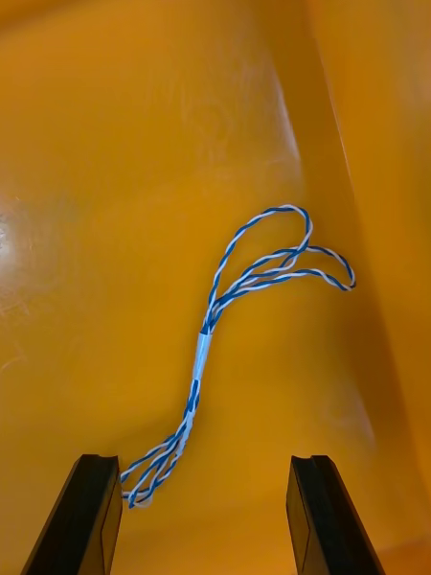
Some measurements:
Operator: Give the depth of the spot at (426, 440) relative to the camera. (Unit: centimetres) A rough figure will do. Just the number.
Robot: 17
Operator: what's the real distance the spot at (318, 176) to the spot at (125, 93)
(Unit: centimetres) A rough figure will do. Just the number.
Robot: 8
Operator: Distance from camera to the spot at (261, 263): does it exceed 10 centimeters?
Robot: yes
